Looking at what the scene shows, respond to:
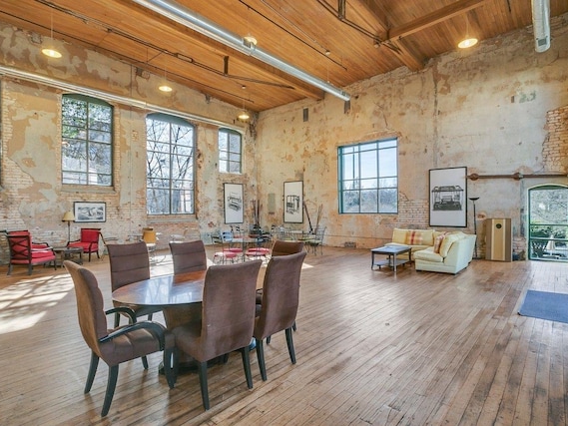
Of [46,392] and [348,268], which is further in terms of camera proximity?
[348,268]

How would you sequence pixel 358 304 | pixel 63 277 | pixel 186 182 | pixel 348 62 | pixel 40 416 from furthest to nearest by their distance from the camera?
1. pixel 186 182
2. pixel 348 62
3. pixel 63 277
4. pixel 358 304
5. pixel 40 416

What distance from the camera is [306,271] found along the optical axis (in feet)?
22.3

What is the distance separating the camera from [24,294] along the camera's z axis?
478 centimetres

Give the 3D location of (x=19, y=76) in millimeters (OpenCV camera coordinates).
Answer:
(-6026, -3114, 7001)

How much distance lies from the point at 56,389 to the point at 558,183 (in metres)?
9.74

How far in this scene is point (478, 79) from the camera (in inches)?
334

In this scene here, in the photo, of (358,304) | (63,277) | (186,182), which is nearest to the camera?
(358,304)

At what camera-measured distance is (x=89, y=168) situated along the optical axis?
29.2 feet

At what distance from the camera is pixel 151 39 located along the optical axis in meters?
8.13

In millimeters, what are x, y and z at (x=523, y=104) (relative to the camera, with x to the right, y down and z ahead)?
(5772, -2628, 7915)

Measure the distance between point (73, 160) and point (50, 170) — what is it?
719 mm

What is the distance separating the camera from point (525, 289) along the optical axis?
5.30 metres

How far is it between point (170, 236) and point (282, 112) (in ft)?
21.2

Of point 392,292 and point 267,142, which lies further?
point 267,142

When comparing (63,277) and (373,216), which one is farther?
(373,216)

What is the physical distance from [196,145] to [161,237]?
3.55 m

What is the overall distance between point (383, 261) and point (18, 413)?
680cm

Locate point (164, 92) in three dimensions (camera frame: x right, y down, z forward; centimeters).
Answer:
(-392, -395, 1024)

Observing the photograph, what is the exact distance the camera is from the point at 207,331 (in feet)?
6.65

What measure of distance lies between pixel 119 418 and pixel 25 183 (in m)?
8.07

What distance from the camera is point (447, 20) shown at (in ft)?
24.5

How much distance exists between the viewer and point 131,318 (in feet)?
8.46
